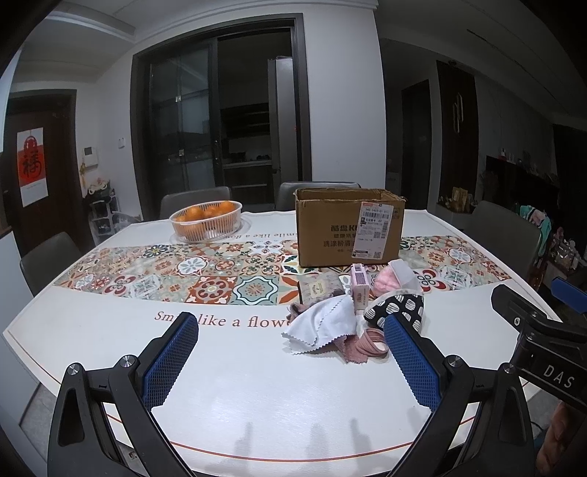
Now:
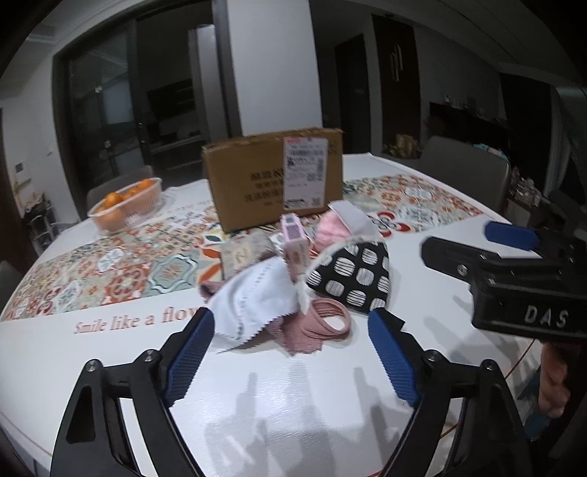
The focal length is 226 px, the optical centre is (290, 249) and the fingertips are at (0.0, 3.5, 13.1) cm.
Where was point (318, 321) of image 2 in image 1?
[369, 343]
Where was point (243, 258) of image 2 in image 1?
[318, 291]
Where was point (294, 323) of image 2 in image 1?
[351, 342]
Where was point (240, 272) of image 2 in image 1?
[319, 301]
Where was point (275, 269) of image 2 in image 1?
[345, 303]
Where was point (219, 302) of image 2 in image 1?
[304, 319]
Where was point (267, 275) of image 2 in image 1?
[339, 306]
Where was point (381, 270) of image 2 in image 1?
[416, 315]
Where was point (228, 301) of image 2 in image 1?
[310, 319]
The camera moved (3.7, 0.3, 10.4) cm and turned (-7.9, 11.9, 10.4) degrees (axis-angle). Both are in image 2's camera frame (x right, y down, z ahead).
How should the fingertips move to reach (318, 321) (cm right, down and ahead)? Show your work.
Match in image 1: (369, 343)
Lens distortion: too large to triangulate
Depth ≈ 20.0 cm
Right of the camera ≈ 2.5 cm
Down from the camera ≈ 6.6 cm
Offset = (right, down, depth) − fingertips = (2.5, 6.6, 20.0) − (0.0, 3.5, 13.1) = (2.5, 3.1, 6.9) cm
If I closed now, would that point be between the fingertips? no
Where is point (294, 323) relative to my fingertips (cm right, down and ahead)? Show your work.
Match in image 1: (351, 342)
Lens distortion: too large to triangulate
Depth ≈ 21.4 cm
Right of the camera ≈ 0.3 cm
Down from the camera ≈ 7.3 cm
Offset = (right, down, depth) − fingertips = (0.3, 7.3, 21.4) − (0.0, 3.5, 13.1) = (0.3, 3.8, 8.3) cm
If I closed now, would that point be between the fingertips? no
